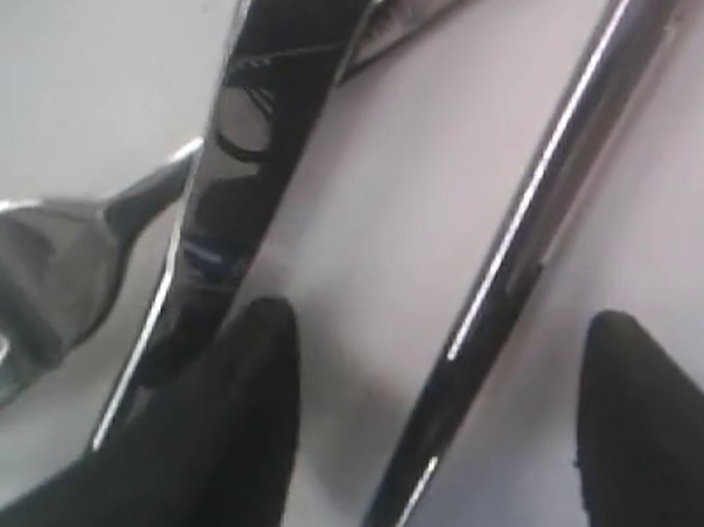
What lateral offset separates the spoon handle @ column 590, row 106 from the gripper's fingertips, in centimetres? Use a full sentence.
To line the gripper up with the spoon handle @ column 590, row 106, it needs to move 2.1 centimetres right.
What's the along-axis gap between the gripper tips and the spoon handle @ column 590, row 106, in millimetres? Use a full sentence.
The forward offset of the spoon handle @ column 590, row 106 from the gripper's fingertips along the gripper's axis is 16 millimetres.
